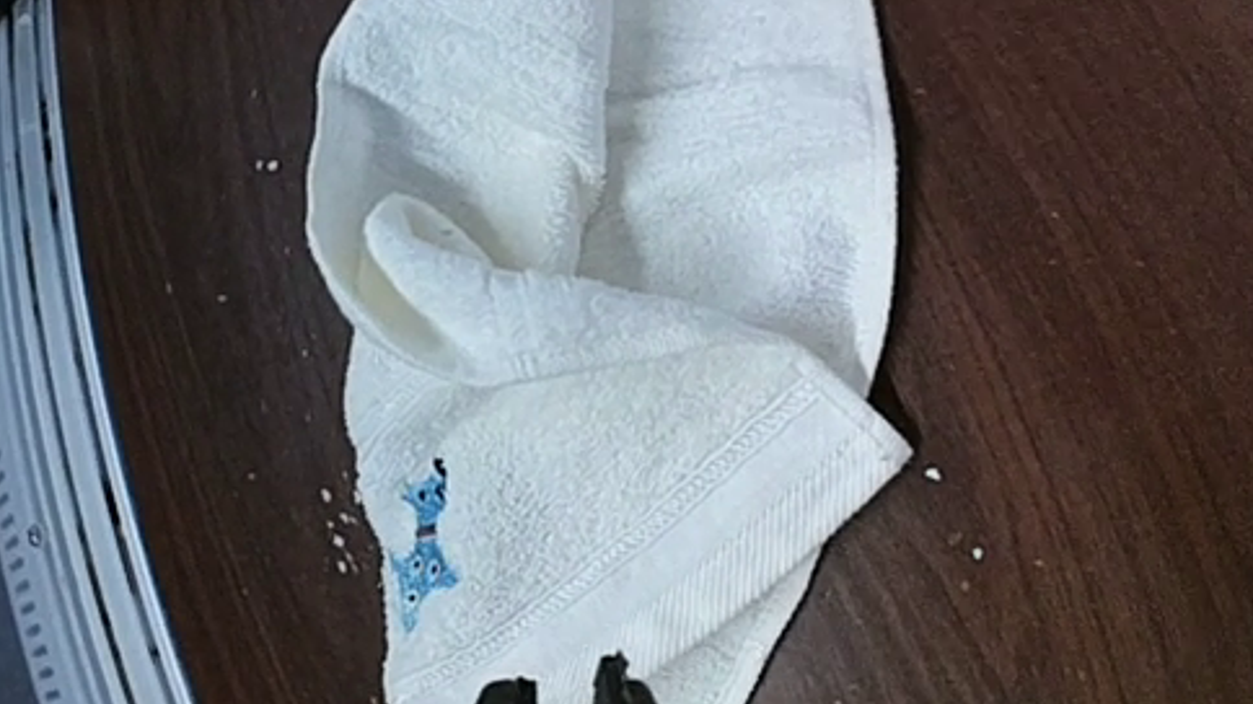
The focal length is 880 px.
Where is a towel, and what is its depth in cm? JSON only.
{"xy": [604, 156], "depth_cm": 23.4}
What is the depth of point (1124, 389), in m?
0.164
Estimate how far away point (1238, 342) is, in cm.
15.2
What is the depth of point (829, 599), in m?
0.190
